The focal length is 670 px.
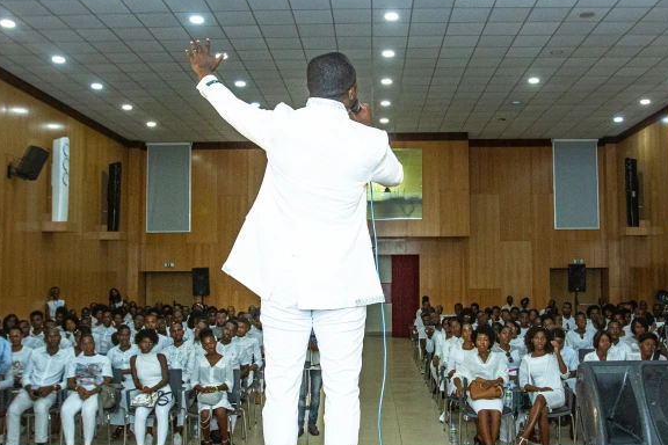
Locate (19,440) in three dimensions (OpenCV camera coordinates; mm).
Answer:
(-2995, 2087, 6573)

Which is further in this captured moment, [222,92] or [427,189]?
[427,189]

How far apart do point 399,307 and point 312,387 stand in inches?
484

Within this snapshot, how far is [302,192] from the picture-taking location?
233cm

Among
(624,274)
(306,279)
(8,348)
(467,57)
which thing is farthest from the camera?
(624,274)

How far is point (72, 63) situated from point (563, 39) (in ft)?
25.0

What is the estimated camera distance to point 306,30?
9.56 metres

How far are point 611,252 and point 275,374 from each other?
15.6 meters

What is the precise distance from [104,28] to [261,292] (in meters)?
8.29

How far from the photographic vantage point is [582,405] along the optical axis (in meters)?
2.85

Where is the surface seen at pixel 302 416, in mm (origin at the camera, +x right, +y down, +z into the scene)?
(-256, 1574, 5444)

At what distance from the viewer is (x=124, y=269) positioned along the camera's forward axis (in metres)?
16.6

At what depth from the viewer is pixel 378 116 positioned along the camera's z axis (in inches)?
574

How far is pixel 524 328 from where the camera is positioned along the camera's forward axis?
10289 millimetres

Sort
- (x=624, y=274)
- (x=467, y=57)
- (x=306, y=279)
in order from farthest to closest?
1. (x=624, y=274)
2. (x=467, y=57)
3. (x=306, y=279)

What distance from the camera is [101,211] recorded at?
50.9ft

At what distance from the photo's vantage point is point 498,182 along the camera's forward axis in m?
17.0

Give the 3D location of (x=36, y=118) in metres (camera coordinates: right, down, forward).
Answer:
(-5.41, -1.89, 12.69)

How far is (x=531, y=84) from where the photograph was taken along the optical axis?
11967mm

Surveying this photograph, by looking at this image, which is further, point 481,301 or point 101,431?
point 481,301

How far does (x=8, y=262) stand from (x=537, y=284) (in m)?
11.6

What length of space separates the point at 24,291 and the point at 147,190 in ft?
17.9

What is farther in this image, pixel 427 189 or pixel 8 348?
pixel 427 189
